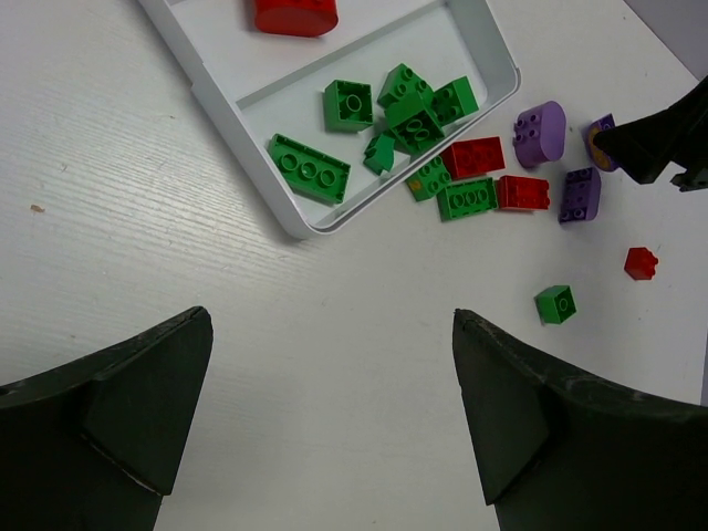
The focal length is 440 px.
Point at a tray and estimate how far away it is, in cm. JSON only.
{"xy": [259, 83], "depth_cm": 31.9}
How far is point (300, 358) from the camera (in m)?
0.335
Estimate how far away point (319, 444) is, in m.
0.341
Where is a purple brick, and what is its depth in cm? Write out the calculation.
Pixel: (539, 141)
Opposite edges: (513, 142), (564, 127)
Apparent size = √((564 − 513)² + (142 − 127)²) = 53 px
Real size ≈ 5.3 cm
Distance from the camera = focal length × real size ÷ apparent size = 440 × 5.3 ÷ 53 = 44.0 cm
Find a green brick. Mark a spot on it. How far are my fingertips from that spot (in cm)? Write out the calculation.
Where the fingertips would meet: at (330, 318), depth ≈ 14.9 cm
Green brick: at (554, 301), depth ≈ 44.9 cm
Ahead = object depth − fingertip depth = 44.9 − 14.9 = 30.0 cm
Right of the fingertips ≈ 22.3 cm
Down from the fingertips ≈ 1.6 cm
Total distance = √(ahead² + right² + down²) = √(30.0² + 22.3² + 1.6²) = 37.4 cm
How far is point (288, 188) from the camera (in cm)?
28.8
